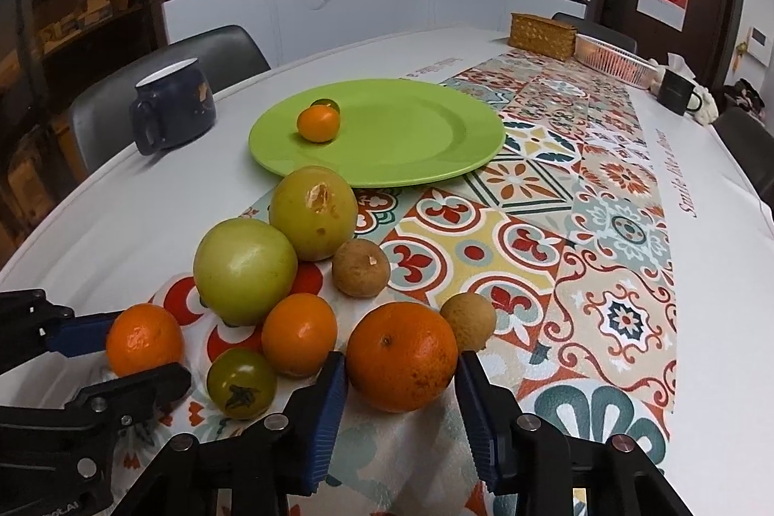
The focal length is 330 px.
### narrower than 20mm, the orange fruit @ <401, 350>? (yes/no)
No

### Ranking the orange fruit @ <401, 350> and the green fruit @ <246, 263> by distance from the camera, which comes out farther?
green fruit

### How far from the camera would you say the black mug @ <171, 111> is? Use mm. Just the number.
252

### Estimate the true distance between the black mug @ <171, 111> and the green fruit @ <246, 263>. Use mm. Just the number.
269

